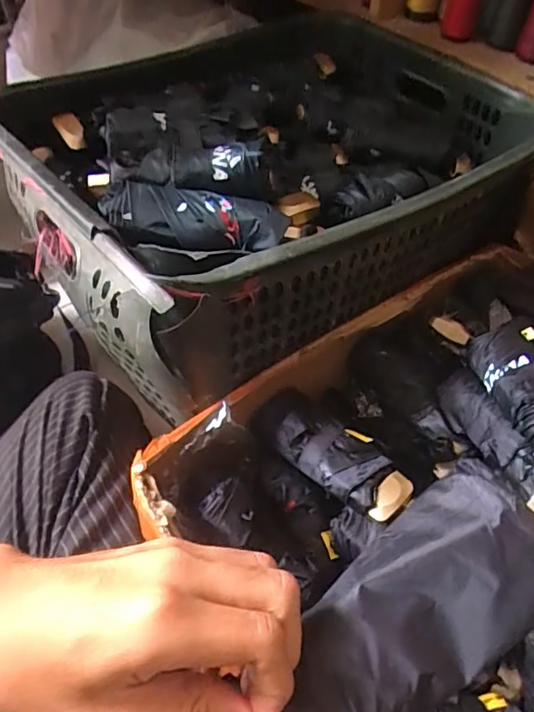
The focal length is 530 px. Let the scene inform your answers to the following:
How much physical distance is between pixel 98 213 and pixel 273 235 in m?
0.15

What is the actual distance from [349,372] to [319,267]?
221mm

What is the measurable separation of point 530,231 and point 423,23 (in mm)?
331

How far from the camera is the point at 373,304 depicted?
59.6 centimetres

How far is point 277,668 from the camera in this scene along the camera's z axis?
20.2cm

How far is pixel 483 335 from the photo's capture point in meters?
0.54

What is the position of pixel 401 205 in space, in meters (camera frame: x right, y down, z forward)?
(0.127, -0.142, 0.493)

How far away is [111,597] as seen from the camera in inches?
7.84

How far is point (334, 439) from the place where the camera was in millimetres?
526

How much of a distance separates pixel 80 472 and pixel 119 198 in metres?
0.26

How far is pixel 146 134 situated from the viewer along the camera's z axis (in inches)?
19.08

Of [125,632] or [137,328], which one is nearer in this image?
[125,632]

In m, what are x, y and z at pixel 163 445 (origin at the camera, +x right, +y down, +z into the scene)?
(-0.092, 0.079, 0.484)

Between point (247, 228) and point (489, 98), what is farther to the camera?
point (489, 98)

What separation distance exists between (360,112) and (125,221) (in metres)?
0.38

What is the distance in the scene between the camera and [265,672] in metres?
0.20

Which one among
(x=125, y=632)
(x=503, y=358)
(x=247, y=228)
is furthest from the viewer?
(x=503, y=358)

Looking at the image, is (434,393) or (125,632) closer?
(125,632)

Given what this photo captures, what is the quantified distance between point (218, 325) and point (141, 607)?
306mm

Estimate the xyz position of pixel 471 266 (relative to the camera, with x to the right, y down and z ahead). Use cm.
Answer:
(25.2, -11.1, 64.6)

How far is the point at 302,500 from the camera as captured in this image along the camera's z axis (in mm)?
545

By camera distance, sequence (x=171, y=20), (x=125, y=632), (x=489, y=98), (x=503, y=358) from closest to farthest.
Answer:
(x=125, y=632), (x=503, y=358), (x=489, y=98), (x=171, y=20)

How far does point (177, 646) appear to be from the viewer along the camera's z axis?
18.9cm
